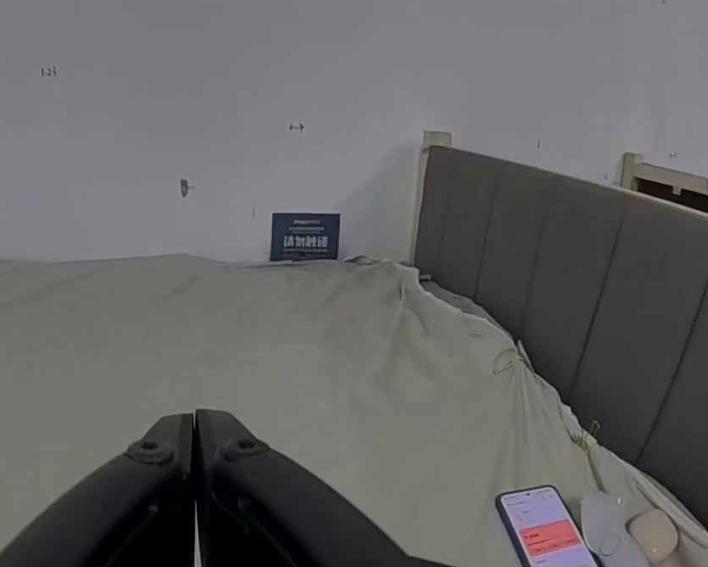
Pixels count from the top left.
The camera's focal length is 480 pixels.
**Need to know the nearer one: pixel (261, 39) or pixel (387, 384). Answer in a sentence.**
Between pixel (387, 384) and pixel (261, 39), the nearer to the camera turns out to be pixel (387, 384).

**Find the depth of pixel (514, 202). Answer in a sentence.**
The range from the camera to pixel (514, 202) is 82.5 cm.

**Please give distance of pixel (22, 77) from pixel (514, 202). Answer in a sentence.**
Between pixel (22, 77) and pixel (514, 202), the distance is 109.7 cm.

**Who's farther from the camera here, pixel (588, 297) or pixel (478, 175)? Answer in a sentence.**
As for pixel (588, 297) and pixel (478, 175), the farther away is pixel (478, 175).

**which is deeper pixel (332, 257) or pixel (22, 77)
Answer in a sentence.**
Between pixel (332, 257) and pixel (22, 77), the object deeper in the scene is pixel (332, 257).

